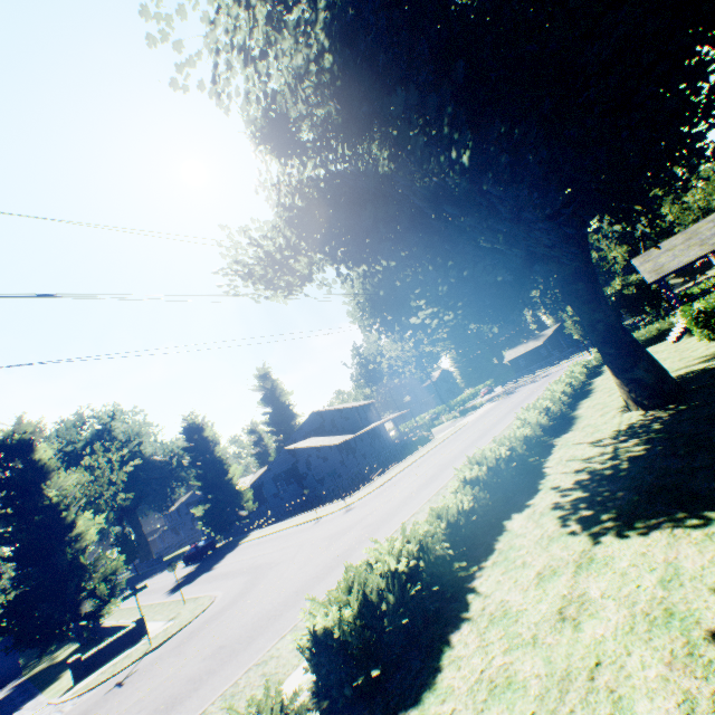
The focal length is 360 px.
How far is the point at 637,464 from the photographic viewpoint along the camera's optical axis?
31.6 feet

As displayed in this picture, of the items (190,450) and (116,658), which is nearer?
(116,658)

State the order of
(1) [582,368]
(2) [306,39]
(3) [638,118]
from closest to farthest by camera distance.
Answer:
(3) [638,118]
(2) [306,39]
(1) [582,368]

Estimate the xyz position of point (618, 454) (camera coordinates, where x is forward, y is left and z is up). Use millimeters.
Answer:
(10938, -7981, -2957)

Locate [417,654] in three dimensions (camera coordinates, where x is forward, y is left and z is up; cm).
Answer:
(650, -109, -539)

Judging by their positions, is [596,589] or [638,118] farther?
[638,118]

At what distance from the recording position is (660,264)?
24016 millimetres

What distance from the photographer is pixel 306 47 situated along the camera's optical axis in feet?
36.7

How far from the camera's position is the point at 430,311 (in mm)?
13164

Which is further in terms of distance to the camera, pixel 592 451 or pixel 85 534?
pixel 85 534

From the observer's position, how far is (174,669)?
11367 mm

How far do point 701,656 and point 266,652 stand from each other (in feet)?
29.8

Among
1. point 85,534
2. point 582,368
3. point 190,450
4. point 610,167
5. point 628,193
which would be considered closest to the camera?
point 628,193

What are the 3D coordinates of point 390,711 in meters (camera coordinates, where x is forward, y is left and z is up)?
(5.52, -0.51, -5.46)

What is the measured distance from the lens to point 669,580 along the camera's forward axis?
536 centimetres

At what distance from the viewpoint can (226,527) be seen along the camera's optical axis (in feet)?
134

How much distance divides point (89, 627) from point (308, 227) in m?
30.1

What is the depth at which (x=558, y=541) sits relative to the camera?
7.86 meters

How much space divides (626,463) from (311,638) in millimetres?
9360

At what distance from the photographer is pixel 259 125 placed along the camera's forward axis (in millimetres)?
11688

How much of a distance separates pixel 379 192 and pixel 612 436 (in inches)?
460

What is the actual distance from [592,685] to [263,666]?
24.5ft

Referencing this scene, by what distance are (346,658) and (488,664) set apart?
2.36 metres
